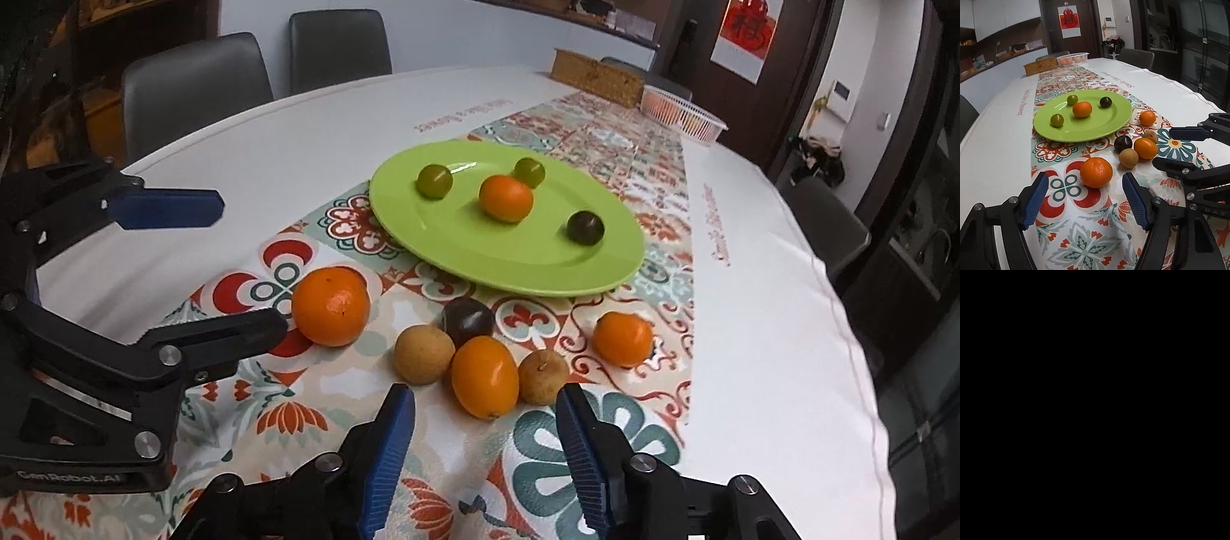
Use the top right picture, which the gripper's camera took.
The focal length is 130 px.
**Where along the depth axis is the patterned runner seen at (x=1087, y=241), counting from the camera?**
11.0 cm

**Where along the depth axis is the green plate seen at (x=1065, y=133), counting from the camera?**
23.4 cm

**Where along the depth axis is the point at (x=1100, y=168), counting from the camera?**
15.1 cm

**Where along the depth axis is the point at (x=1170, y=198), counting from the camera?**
13.8 cm

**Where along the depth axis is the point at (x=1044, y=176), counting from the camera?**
10.8 cm

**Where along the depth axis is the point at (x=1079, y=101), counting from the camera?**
35.1 cm

